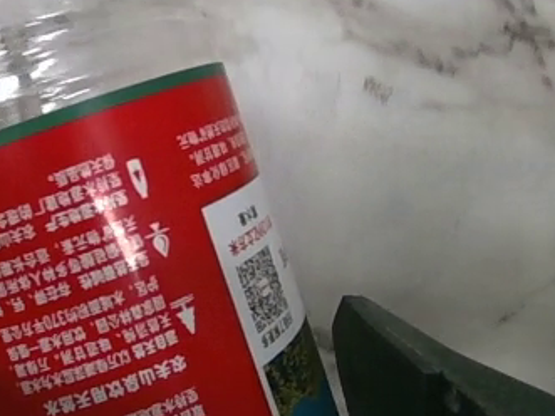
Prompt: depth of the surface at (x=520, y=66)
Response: around 7.6 in

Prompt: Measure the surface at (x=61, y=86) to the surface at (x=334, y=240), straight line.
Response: around 3.5 in

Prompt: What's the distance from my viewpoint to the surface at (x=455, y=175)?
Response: around 7.3 in

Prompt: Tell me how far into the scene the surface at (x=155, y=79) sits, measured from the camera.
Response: around 4.1 in

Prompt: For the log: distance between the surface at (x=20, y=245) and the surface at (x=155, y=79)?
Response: around 1.2 in

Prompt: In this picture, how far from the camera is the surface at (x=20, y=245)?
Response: around 3.8 in

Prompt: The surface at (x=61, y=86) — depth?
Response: around 4.0 in

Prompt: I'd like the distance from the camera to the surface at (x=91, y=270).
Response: around 3.9 in

